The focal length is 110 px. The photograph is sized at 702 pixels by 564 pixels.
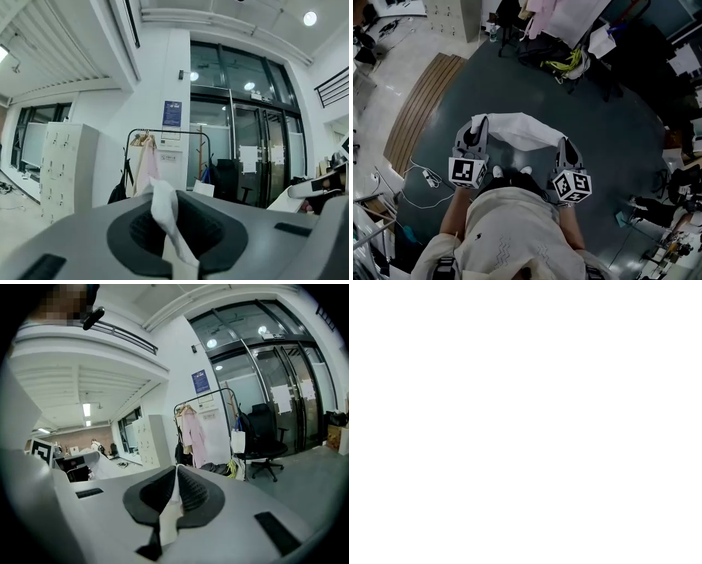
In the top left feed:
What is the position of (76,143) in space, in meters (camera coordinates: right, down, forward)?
(-1.392, 0.064, 1.304)

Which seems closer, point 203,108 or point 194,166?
point 194,166

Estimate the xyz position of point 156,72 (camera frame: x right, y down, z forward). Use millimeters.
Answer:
(-361, -1342, 2032)

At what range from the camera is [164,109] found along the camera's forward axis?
1884mm

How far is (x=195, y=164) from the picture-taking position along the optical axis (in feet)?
6.985

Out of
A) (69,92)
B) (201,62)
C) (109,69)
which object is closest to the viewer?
(109,69)

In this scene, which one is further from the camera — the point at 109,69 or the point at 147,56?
the point at 147,56

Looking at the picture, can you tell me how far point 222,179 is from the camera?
1839mm

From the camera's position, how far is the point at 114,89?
6.404ft

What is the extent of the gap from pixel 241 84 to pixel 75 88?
13.202 feet

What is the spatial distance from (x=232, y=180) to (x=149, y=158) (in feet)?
5.130

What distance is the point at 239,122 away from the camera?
7.491ft

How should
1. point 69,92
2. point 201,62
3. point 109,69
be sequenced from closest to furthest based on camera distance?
point 109,69 < point 69,92 < point 201,62

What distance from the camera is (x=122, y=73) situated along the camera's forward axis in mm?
1454

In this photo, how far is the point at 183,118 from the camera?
1866 millimetres

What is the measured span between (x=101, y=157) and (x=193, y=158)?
5.495 ft

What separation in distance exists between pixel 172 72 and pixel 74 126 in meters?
1.978

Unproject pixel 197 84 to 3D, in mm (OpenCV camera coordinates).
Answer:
(536, -1248, 2371)

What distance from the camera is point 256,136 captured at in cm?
224.8

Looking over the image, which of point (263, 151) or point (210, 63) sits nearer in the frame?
point (263, 151)

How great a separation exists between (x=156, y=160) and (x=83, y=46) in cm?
204.7

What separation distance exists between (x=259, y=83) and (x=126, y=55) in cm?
342.0

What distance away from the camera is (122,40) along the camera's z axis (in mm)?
1146
